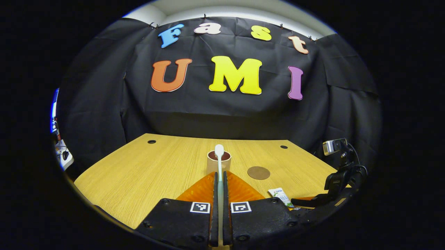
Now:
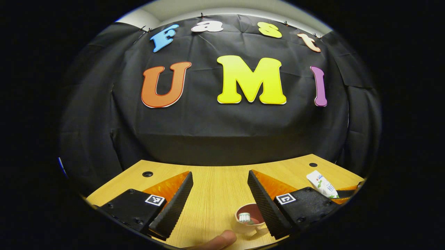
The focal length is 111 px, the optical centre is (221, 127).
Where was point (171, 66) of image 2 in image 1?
[176, 61]
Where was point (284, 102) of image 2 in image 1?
[259, 93]
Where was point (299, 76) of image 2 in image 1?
[277, 74]
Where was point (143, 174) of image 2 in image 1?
[148, 142]
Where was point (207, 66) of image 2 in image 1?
[204, 63]
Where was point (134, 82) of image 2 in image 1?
[145, 72]
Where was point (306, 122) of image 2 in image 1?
[280, 110]
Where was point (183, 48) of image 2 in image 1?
[186, 46]
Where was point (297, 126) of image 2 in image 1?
[270, 113]
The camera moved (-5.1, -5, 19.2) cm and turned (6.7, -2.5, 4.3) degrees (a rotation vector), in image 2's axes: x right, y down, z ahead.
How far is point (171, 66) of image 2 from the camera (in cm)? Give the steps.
In image 1: (176, 61)
Lens distortion: too large to triangulate
Depth ≈ 47.1 cm
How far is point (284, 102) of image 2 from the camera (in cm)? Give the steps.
In image 1: (259, 93)
Lens distortion: too large to triangulate
Depth ≈ 48.4 cm
